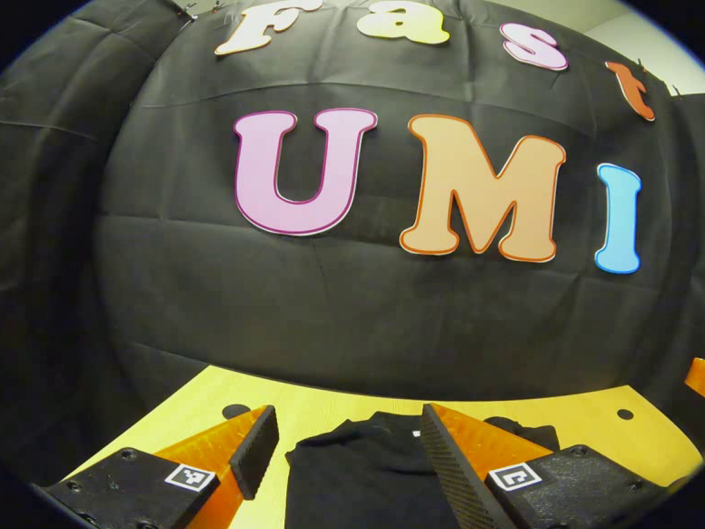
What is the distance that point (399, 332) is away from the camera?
1.803 feet

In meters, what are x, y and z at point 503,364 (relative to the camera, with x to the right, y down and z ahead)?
(0.331, 0.244, 0.532)

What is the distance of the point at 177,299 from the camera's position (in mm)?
582

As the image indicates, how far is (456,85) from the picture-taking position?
0.483 m

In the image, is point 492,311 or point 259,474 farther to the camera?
point 492,311

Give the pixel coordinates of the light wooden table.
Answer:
[589,428]

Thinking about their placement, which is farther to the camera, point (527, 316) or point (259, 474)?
point (527, 316)

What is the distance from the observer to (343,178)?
53.1 centimetres

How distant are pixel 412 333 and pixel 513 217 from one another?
330 mm

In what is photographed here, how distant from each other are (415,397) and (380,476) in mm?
291

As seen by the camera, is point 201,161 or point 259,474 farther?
point 201,161

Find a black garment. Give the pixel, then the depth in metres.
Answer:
(367, 487), 0.267 metres

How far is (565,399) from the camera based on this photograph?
0.487m

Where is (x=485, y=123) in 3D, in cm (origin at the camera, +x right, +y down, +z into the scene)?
(27.4, -33.3, 48.3)

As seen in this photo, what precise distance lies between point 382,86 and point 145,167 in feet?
2.026

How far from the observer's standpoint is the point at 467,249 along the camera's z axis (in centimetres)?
51.6

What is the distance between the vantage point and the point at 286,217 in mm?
553

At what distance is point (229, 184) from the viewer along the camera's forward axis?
21.94 inches

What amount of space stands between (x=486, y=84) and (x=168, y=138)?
0.779 metres
